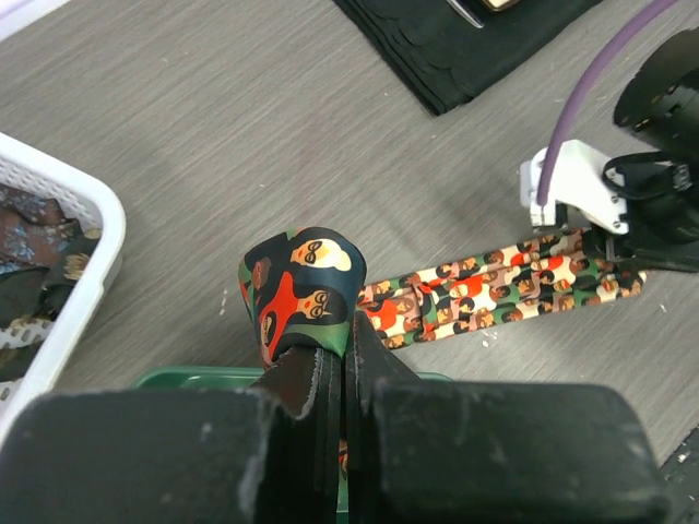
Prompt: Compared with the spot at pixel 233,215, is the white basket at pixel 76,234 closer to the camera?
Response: Yes.

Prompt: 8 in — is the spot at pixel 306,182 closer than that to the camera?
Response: No.

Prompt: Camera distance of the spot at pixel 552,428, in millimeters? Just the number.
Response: 32

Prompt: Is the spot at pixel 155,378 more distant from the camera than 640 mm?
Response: No.

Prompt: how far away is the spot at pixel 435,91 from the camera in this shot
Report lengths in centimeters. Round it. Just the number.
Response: 42

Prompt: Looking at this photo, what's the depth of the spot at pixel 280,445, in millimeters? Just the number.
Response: 42

